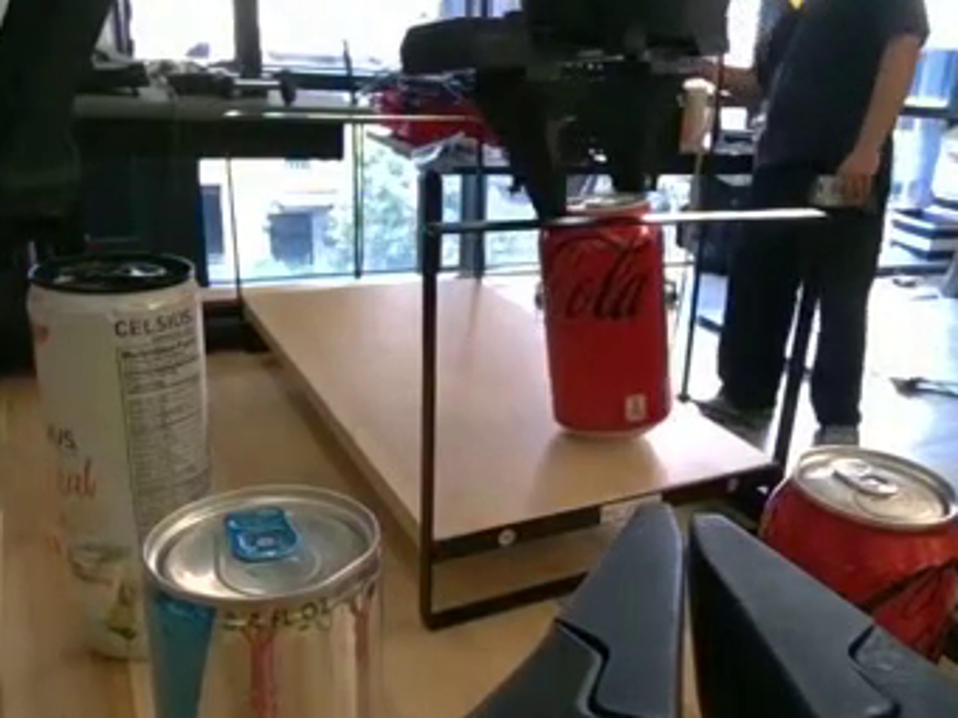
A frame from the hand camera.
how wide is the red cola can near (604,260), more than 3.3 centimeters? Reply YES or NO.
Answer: YES
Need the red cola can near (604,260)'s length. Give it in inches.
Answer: approx. 4.8 inches
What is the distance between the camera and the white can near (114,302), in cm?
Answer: approx. 31.2 centimeters
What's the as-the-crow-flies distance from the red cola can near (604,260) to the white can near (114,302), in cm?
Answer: approx. 21.9 centimeters
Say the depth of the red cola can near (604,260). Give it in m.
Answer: approx. 0.450 meters
